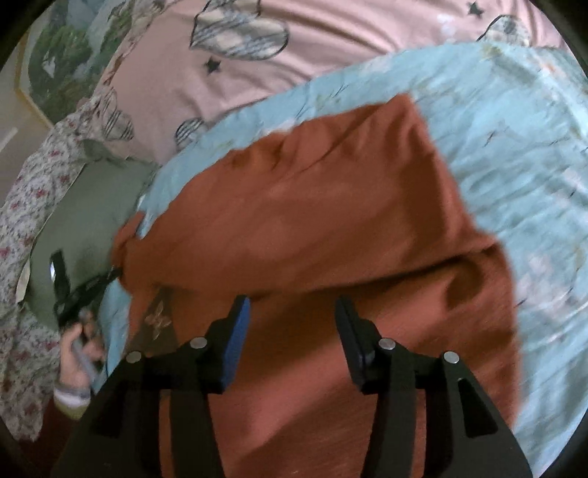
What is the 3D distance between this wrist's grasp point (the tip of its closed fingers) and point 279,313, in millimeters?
62

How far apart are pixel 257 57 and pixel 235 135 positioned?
0.175m

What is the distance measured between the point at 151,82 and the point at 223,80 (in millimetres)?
201

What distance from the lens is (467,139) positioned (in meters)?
0.162

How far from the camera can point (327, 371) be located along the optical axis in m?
0.128

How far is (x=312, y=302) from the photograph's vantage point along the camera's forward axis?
0.171 m

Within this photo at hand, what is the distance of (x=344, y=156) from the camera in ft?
0.802

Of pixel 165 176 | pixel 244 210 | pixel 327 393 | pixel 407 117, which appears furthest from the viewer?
pixel 165 176

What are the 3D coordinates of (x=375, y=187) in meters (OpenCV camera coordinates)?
(0.080, -0.051, 0.199)

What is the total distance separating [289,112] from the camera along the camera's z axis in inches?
14.13

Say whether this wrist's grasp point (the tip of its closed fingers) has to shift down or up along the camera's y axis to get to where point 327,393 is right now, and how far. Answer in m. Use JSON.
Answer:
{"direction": "down", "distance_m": 0.062}

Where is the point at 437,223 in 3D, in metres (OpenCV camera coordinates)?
(0.101, -0.013, 0.133)

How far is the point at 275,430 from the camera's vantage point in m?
0.123

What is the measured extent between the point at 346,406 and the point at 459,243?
123 millimetres

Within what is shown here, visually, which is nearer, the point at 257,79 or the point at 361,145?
the point at 361,145

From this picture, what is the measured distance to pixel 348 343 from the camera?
0.086m

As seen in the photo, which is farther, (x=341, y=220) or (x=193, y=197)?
(x=193, y=197)

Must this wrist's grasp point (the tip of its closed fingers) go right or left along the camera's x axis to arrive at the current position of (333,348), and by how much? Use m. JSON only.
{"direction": "right", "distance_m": 0.026}

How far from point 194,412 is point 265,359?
0.121 meters

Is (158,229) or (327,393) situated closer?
(327,393)

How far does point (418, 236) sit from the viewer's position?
138 millimetres

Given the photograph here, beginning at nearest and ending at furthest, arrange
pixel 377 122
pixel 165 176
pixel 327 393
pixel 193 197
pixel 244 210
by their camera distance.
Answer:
1. pixel 327 393
2. pixel 377 122
3. pixel 244 210
4. pixel 193 197
5. pixel 165 176

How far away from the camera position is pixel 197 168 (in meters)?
0.441

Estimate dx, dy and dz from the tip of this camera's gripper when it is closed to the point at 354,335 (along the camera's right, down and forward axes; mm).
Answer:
(24, 0, -47)

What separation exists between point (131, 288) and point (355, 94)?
0.544 meters

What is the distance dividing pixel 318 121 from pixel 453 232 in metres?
0.229

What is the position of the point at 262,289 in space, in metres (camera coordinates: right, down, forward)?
(-0.027, 0.046, 0.214)
